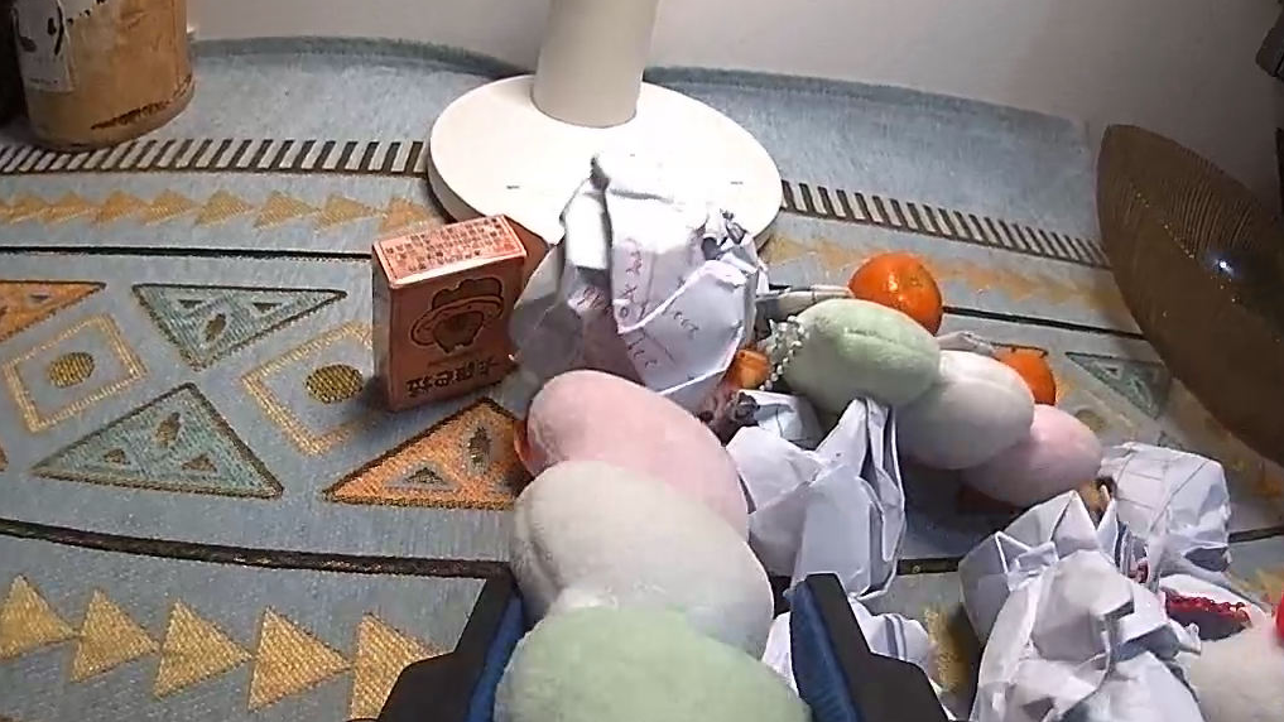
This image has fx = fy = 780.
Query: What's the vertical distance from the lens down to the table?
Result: 0.19 meters
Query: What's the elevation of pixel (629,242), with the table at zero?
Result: 0.08 meters
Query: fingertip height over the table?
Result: 0.07 meters
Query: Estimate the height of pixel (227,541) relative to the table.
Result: 0.00 meters
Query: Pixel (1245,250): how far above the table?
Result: 0.04 meters
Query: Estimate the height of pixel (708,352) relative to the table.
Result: 0.05 meters
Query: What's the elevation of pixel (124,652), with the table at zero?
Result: 0.00 meters
